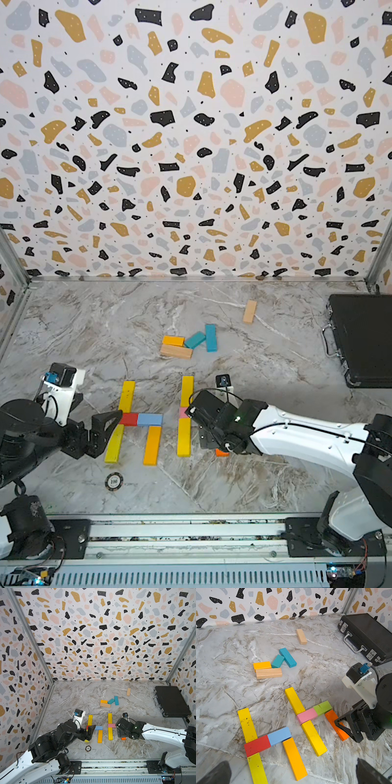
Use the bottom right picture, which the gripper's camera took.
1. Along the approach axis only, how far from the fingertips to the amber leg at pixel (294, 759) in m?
0.151 meters
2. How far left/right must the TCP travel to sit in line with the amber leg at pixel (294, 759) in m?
right 0.005 meters
